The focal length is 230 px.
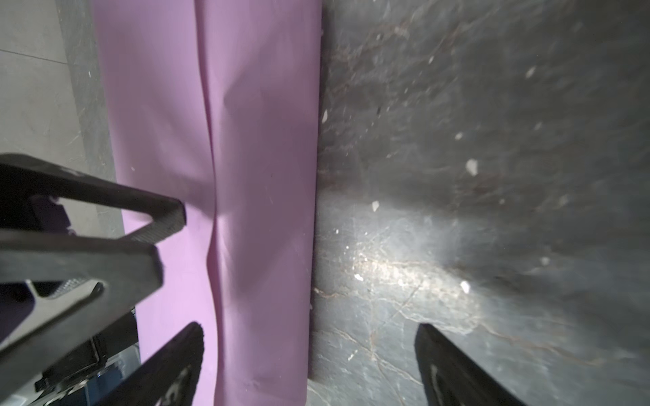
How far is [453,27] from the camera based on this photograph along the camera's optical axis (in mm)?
101

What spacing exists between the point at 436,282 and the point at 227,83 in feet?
0.466

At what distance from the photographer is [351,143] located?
139mm

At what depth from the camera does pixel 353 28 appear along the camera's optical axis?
0.413 feet

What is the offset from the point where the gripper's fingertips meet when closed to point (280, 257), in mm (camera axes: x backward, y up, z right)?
(-48, 18, -19)

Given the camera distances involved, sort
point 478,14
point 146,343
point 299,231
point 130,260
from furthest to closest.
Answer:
point 146,343 → point 299,231 → point 478,14 → point 130,260

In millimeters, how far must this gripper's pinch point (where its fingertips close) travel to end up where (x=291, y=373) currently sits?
98

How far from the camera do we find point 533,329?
0.103 meters

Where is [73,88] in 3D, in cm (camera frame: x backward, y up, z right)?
(-47.9, 22.8, -50.1)

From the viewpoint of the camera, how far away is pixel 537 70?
8.9 centimetres

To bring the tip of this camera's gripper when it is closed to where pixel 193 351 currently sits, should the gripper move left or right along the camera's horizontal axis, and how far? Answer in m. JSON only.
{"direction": "left", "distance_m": 0.043}

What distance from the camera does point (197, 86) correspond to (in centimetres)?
10.5

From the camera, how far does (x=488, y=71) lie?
0.097m

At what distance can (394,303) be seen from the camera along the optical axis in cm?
14.0

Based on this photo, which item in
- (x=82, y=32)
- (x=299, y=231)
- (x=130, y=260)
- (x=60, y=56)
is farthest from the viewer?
(x=60, y=56)

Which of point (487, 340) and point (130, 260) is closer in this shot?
point (130, 260)

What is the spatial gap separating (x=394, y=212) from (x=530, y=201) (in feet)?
0.188

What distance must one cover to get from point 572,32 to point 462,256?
9.0 cm

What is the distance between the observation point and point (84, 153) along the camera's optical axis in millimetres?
550

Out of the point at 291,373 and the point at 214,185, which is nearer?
the point at 214,185

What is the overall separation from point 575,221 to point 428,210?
0.053m

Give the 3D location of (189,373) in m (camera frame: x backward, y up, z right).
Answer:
(-0.083, -0.058, -0.045)

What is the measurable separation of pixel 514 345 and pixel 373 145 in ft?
0.376

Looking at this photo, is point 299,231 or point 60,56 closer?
point 299,231

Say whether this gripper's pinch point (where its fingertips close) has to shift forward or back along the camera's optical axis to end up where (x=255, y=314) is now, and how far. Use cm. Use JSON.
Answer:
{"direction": "forward", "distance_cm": 4.4}

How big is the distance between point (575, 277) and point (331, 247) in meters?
0.116

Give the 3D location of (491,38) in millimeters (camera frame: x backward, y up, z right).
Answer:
(-95, 64, 75)
